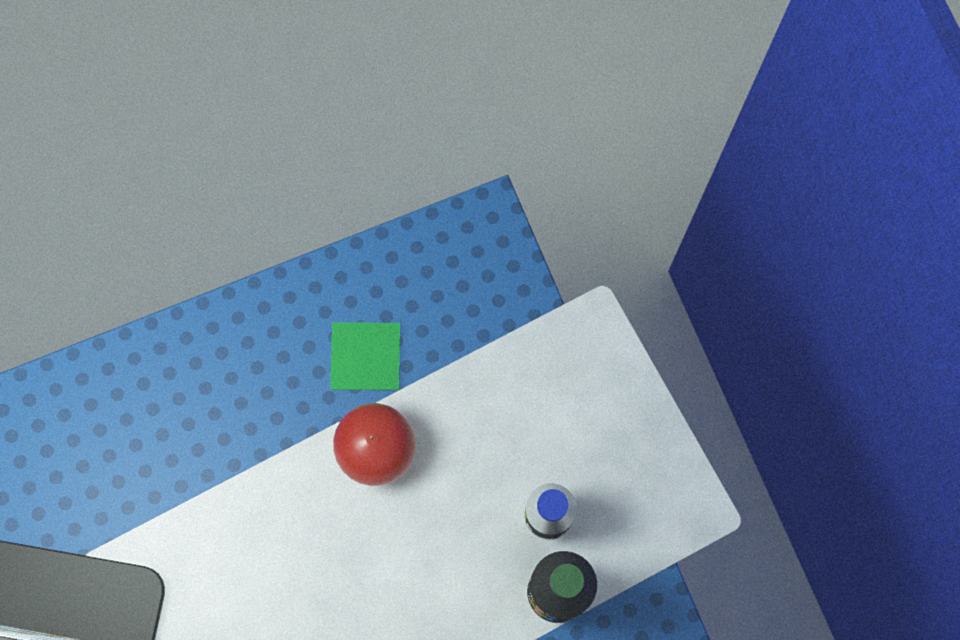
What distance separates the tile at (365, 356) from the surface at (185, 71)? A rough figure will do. The Euclidean distance from the tile at (365, 356) to the surface at (185, 71) measures 1.2 m.
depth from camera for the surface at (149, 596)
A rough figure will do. From the lens, the surface at (149, 596) is about 1.6 m away.
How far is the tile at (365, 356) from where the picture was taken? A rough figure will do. The photo places the tile at (365, 356) at a depth of 1.6 m.
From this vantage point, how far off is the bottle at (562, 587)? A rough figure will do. The estimated depth of the bottle at (562, 587) from the camera is 1.4 m.
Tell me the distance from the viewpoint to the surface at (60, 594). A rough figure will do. The estimated depth of the surface at (60, 594) from the camera is 1.6 m.
